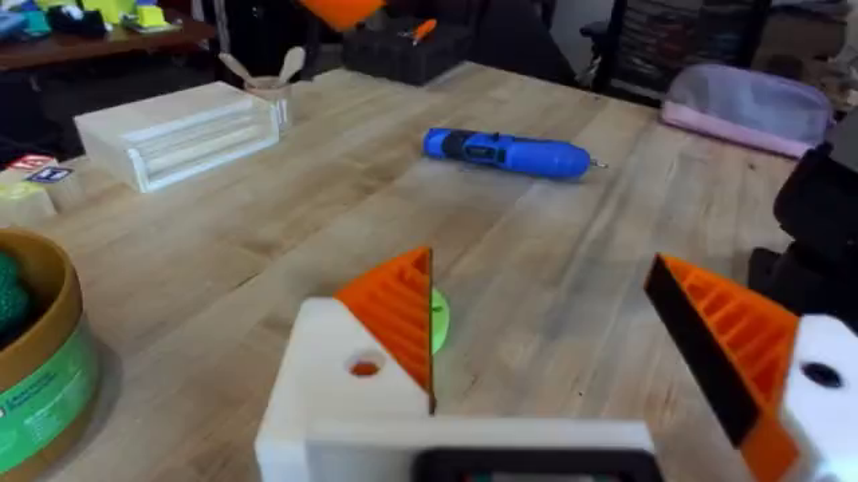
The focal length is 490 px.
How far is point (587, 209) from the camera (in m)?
0.575
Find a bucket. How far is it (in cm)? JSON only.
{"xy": [48, 360], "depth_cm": 25.5}
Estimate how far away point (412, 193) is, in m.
0.574
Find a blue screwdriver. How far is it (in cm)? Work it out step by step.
Location: (543, 158)
Endpoints: (423, 143), (604, 165)
Span in the image = sqrt((604 - 423)^2 + (165 - 143)^2) = 182 px
Physical span ≈ 24.6 cm
Distance = focal length * physical span / span in the image = 490 * 24.6 / 182 = 66.2 cm
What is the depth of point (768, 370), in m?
0.117
